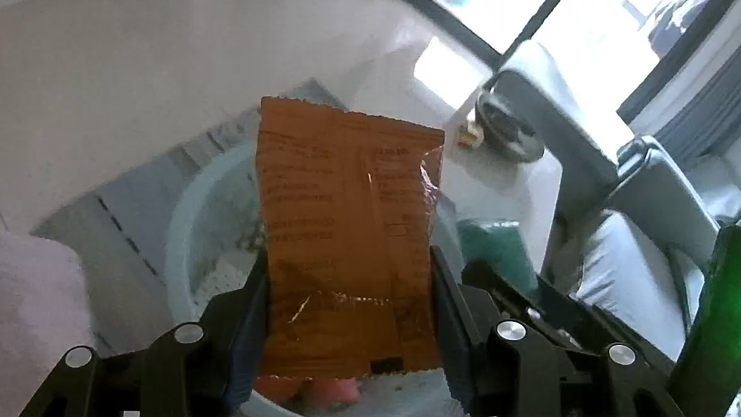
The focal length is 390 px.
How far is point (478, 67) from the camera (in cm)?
253.1
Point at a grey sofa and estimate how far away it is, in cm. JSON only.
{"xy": [646, 226], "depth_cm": 126.4}
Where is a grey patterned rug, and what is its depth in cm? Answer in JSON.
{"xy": [115, 201], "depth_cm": 47.5}
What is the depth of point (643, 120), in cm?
214.9
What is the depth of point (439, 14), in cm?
276.3
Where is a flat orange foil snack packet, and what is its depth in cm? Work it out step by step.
Position in the image: (346, 245)
Opposite edges: (265, 245), (429, 247)
Span in pixels = √((429 − 265)² + (247 − 245)²) = 164 px
Actual span ≈ 4.7 cm
Depth = focal length × actual span ÷ span in pixels = 390 × 4.7 ÷ 164 = 11.2 cm
